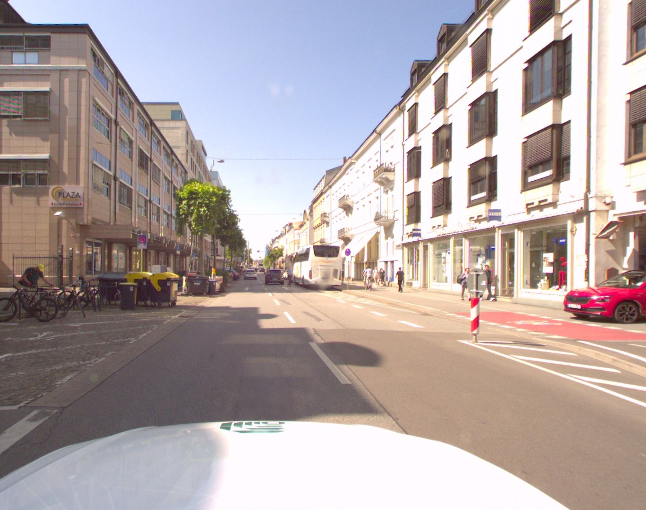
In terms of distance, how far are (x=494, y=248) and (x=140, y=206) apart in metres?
30.6

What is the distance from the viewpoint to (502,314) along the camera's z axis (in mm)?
15195

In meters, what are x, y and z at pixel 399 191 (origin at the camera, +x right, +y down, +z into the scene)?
(5.90, -5.15, 35.04)

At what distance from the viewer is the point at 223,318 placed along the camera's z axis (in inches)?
477

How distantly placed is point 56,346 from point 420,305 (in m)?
13.7

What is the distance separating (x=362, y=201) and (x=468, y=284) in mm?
25987

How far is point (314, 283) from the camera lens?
3104cm

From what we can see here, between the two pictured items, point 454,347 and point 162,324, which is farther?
point 162,324

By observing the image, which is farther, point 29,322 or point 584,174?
point 584,174

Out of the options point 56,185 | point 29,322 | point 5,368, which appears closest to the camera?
point 5,368

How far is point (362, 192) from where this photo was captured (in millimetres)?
46505

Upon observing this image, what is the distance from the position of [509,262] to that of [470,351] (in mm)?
14823

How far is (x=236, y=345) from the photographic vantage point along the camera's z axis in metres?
7.65

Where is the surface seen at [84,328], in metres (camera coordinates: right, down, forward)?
(-6.27, 1.90, 9.45)

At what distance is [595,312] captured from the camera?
13.7m

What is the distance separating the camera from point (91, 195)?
81.5ft

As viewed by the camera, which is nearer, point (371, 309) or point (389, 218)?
point (371, 309)

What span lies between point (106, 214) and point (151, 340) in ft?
78.4

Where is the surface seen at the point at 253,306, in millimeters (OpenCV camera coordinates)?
(-2943, 2108, 16221)

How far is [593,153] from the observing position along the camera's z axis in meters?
16.4

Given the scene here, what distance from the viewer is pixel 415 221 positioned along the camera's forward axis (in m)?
31.0

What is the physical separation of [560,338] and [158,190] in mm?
42787

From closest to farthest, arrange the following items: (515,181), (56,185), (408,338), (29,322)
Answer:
(408,338) < (29,322) < (515,181) < (56,185)
